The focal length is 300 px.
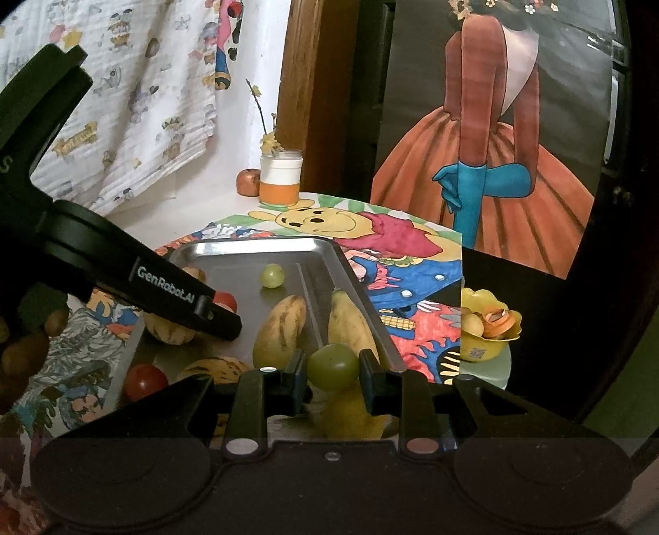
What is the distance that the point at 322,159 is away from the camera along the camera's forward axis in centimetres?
70.2

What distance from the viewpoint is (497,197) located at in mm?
674

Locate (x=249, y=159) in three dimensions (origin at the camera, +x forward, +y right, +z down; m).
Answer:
(0.660, -0.191, -0.288)

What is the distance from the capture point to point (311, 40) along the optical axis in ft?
1.63

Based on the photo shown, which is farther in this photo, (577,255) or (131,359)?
(577,255)

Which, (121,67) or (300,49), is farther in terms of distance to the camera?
(300,49)

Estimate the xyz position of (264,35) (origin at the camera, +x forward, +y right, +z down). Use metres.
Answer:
(0.516, -0.153, -0.561)

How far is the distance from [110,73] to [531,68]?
851 millimetres

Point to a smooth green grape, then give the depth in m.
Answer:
(333, 366), 0.128 m

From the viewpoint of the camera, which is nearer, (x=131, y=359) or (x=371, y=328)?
(x=131, y=359)

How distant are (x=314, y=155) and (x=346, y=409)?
2.061ft

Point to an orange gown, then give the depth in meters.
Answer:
[508,223], 0.686 meters

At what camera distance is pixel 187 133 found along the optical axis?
17.47 inches

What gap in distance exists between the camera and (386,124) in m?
0.72

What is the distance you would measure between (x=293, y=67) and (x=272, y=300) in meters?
0.54

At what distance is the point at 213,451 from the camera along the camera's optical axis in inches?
2.05

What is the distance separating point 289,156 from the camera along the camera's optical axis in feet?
1.75

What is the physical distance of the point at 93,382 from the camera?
6.41 inches

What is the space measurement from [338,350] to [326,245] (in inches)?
10.46
